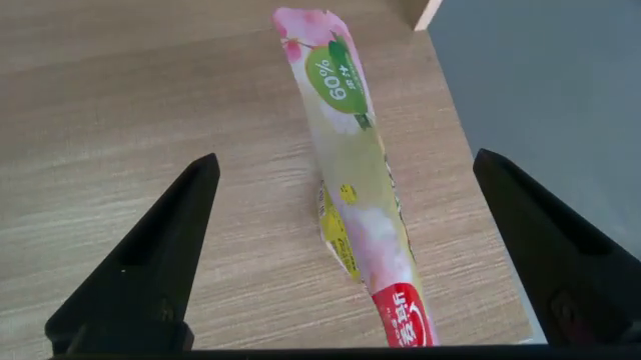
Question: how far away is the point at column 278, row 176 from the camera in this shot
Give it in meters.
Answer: 0.300 m

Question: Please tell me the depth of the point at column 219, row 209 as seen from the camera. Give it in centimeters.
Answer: 29.0 cm

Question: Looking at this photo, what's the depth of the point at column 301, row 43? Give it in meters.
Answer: 0.127 m

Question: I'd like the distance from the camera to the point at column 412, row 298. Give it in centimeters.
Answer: 11.0 cm

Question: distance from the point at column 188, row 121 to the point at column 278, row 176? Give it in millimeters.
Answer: 99 mm

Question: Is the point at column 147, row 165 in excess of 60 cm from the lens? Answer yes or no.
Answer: no

